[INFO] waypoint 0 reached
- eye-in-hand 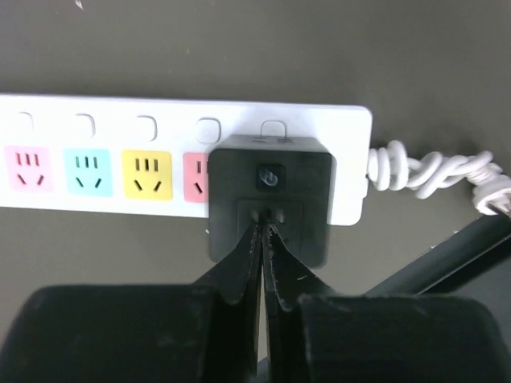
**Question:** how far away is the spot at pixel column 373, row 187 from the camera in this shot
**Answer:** 23.1 cm

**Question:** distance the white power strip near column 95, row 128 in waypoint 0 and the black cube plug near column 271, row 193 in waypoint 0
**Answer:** 13.3 cm

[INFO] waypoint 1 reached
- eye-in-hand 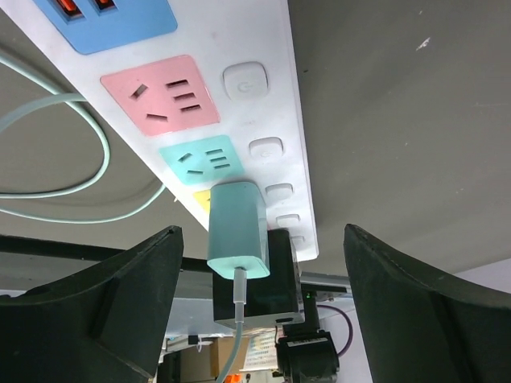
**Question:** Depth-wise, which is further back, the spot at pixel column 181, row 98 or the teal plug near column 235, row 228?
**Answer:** the teal plug near column 235, row 228

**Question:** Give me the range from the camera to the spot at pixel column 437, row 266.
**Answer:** 50.1 cm

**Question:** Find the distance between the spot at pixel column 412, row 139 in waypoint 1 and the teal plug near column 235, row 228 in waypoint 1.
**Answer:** 13.2 cm

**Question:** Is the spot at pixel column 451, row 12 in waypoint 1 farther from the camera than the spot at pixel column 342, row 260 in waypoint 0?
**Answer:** nope

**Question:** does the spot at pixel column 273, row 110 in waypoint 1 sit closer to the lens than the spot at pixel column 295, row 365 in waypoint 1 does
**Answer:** yep

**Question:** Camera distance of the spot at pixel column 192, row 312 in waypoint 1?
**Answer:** 60.0 cm

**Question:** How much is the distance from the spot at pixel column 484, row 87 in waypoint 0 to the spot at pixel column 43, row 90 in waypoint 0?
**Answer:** 31.4 cm

